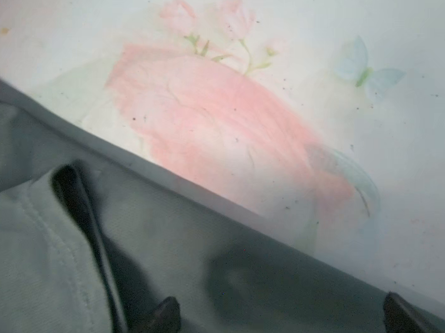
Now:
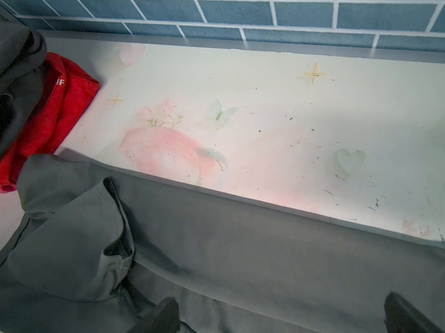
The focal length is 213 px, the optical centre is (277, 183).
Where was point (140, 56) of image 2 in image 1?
out of view
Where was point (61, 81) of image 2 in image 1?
out of view
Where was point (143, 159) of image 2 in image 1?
[171, 134]
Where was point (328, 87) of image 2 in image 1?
out of view
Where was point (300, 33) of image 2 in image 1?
out of view
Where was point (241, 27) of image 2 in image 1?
out of view
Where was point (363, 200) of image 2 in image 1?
out of view
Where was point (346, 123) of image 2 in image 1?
out of view
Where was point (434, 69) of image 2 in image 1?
out of view
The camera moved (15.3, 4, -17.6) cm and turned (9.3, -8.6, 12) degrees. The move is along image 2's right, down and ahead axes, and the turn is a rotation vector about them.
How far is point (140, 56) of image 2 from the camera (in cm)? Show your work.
Match in image 1: out of view, so can't triangulate
Depth by eye ≈ 38.1 cm
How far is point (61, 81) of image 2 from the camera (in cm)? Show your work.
Match in image 1: out of view, so can't triangulate
Depth by eye ≈ 32.9 cm
